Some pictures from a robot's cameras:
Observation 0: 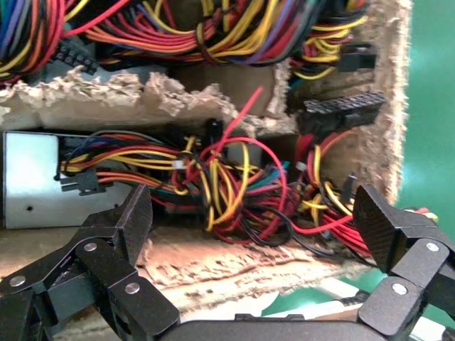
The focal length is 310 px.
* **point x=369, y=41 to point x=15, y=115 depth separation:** 0.067 m
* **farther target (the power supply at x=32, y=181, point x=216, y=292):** the power supply at x=32, y=181
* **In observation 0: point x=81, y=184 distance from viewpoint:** 0.193 m
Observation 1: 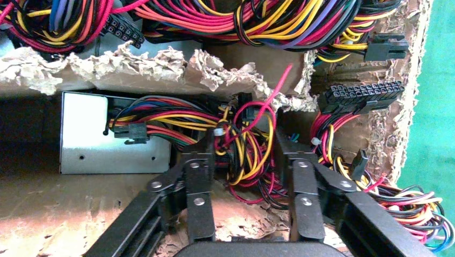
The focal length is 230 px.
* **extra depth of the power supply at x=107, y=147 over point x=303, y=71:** 0.038 m
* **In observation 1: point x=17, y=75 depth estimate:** 0.087 m
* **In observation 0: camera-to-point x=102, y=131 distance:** 0.181 m
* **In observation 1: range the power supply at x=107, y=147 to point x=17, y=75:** 0.099 m
